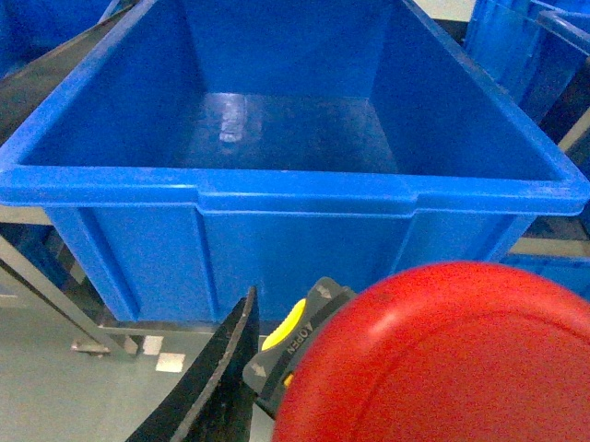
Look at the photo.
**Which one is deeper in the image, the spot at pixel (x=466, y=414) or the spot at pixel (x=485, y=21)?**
the spot at pixel (x=485, y=21)

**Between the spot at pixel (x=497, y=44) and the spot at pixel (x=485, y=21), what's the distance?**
0.124 metres

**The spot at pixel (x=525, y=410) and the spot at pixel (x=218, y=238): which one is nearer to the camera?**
the spot at pixel (x=525, y=410)

